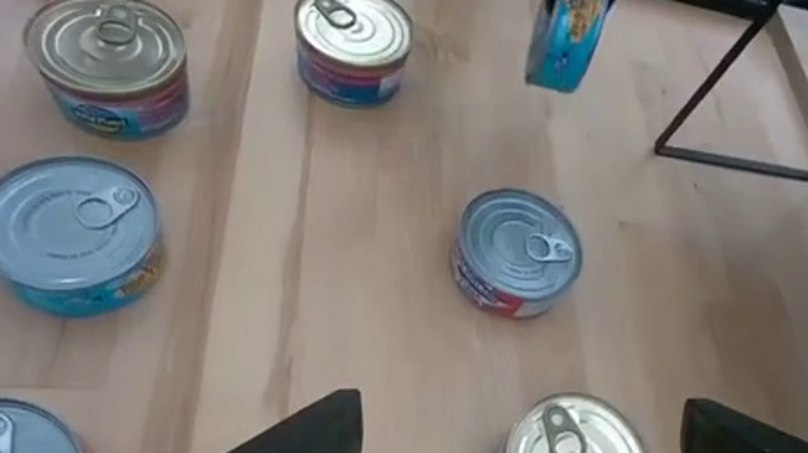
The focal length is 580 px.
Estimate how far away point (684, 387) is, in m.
0.405
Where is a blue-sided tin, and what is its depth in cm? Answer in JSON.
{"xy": [353, 26], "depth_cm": 41.3}
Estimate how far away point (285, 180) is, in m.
0.390
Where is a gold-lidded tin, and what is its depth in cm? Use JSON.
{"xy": [105, 45], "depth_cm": 34.4}
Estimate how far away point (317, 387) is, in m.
0.334
